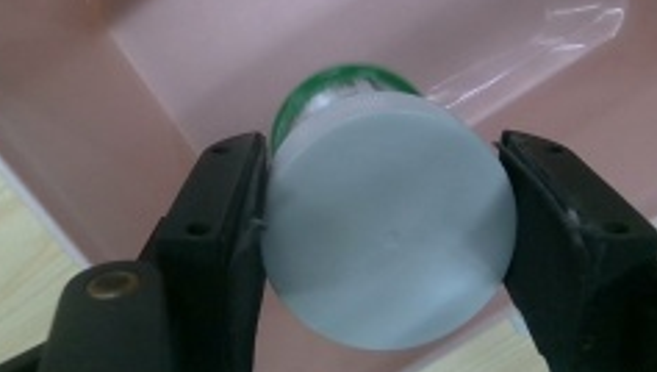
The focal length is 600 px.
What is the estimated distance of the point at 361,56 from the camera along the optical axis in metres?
0.267

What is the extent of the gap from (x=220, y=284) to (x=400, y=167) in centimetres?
3.2

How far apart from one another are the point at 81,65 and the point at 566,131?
7.30 inches

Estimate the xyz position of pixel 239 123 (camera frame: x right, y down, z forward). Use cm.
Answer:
(-4.0, -2.9, 27.2)

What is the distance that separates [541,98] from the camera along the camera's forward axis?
27.2cm

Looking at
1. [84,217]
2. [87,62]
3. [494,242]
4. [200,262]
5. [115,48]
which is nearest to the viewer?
[200,262]

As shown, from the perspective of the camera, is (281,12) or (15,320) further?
(15,320)

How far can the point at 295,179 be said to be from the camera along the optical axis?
0.296 feet

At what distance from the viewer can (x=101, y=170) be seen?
0.605 feet

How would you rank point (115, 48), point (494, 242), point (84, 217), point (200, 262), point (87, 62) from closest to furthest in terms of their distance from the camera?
point (200, 262) → point (494, 242) → point (84, 217) → point (87, 62) → point (115, 48)

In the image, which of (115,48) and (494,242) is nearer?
(494,242)

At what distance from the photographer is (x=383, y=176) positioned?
0.091 m

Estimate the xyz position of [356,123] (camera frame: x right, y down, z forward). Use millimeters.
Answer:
(4, -9, 88)

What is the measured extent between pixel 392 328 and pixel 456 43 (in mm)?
197

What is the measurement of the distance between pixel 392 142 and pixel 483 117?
0.201m

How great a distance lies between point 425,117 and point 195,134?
199mm

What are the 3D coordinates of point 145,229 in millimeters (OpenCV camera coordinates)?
(-58, 13, 191)

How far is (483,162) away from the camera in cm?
9.1

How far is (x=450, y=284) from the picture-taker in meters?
0.096

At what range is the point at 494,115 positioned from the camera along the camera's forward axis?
27.8 cm

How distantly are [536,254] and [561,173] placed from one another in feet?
0.041

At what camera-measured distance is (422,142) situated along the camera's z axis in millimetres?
89
